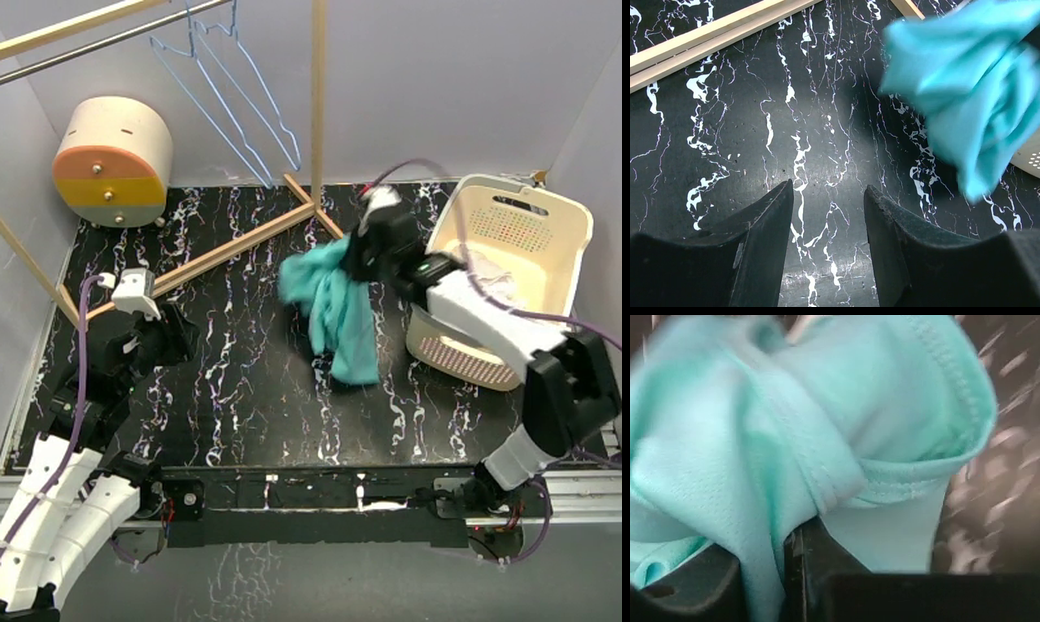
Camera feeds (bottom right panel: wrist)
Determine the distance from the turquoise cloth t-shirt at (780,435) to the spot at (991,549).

218mm

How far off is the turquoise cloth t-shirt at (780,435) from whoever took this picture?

113mm

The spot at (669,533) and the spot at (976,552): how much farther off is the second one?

179mm

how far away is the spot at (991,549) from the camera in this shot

287mm

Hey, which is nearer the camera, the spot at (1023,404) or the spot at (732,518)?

the spot at (732,518)

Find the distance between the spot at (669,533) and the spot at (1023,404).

249mm

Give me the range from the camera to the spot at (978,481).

291mm

